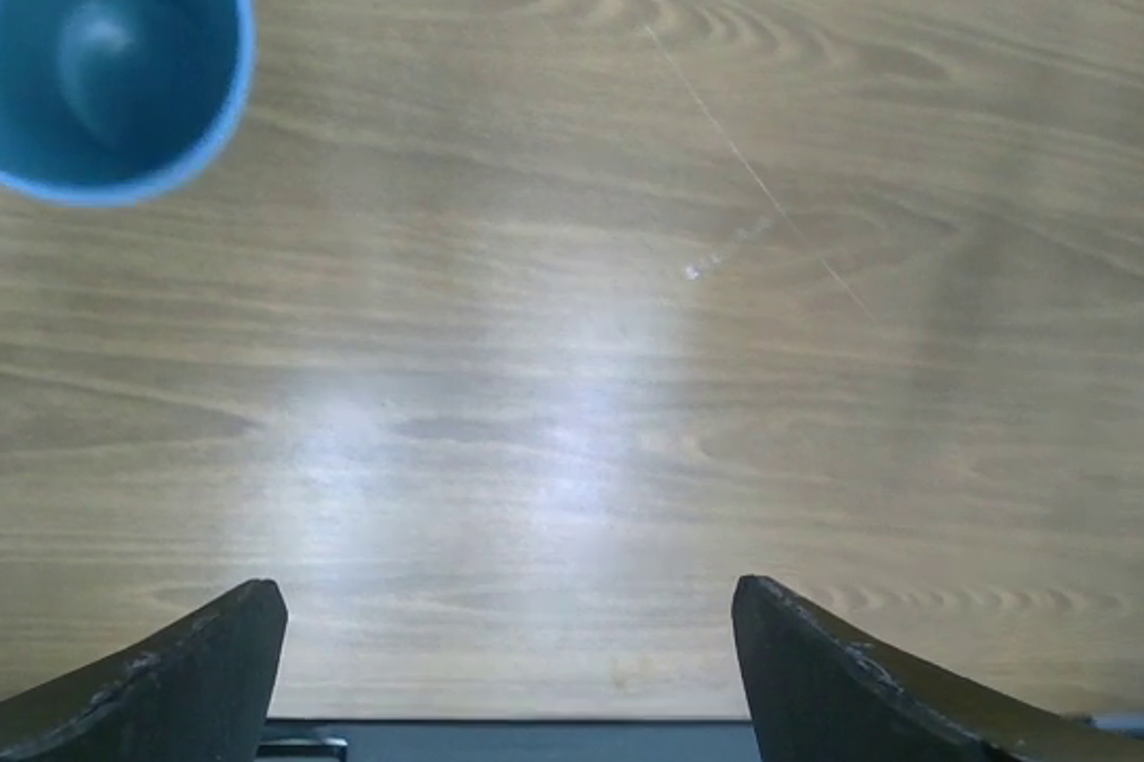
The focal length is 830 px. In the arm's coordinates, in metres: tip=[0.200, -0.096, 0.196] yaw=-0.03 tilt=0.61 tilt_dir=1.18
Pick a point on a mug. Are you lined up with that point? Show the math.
Mug: at (81, 94)
Spot straight below the gripper: (391, 393)
Error right in the image ~ -0.095 m
Error up in the image ~ 0.104 m
Image right, in the arm's axes = (cos(yaw), sin(yaw)) = (cos(-0.03), sin(-0.03)) = (1.000, -0.030)
Image up, in the arm's axes = (-sin(yaw), cos(yaw)) = (0.030, 1.000)
Move = error right * image right + error up * image up = -0.095 * (1.000, -0.030) + 0.104 * (0.030, 1.000) = (-0.092, 0.107) m
New position = tip + move = (0.200, -0.096) + (-0.092, 0.107) = (0.108, 0.011) m
Distance to move = sqrt((-0.092)**2 + 0.107**2) = 0.141 m
Lined up (within 0.02 m)? 0.141 >= 0.02, so no
